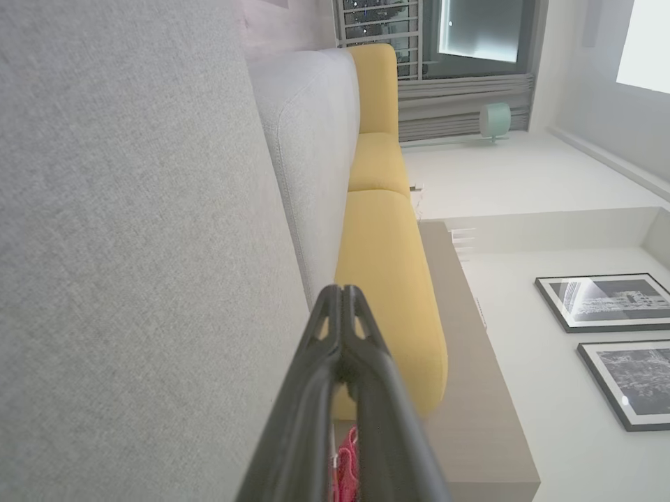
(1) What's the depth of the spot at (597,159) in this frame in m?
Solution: 2.77 m
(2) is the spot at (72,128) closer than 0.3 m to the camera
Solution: yep
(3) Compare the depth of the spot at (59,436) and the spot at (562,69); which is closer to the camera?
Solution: the spot at (59,436)
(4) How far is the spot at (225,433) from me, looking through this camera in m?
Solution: 0.25 m
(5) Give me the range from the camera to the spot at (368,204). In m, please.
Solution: 1.66 m
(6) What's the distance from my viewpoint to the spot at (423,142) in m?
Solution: 3.72 m
